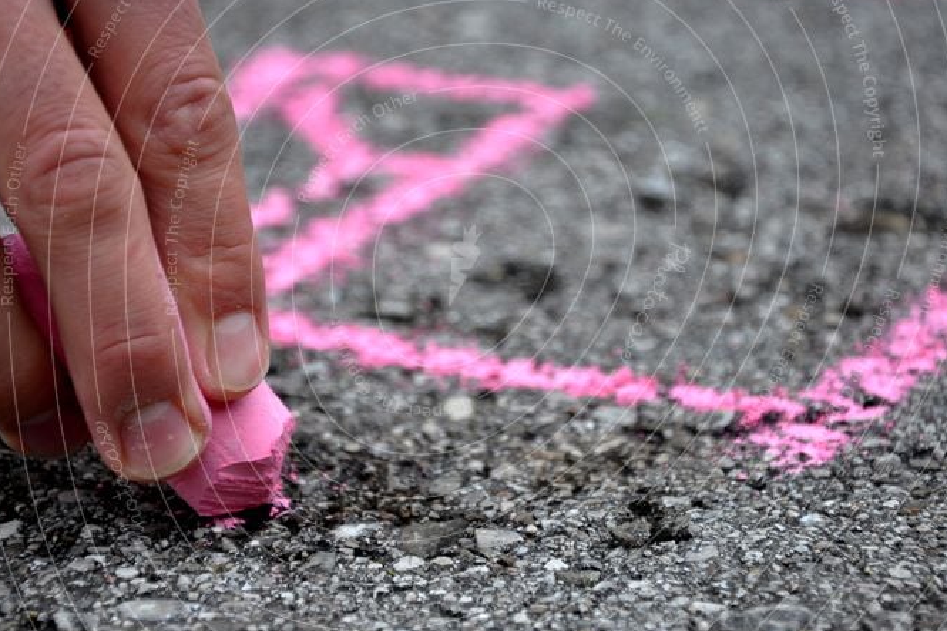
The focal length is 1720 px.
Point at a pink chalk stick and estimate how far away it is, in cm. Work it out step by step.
Position in the image: (232, 425)
Edge pixels: (4, 248), (286, 499)
Size in the image = √((286 - 4)² + (499 - 248)²) = 378 px
Physical size ≈ 6.3 cm
Depth = focal length · physical size / size in the image = 1720 · 6.3 / 378 = 28.7 cm
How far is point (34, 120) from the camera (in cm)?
26.1
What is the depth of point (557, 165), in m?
0.425
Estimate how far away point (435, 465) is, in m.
0.316
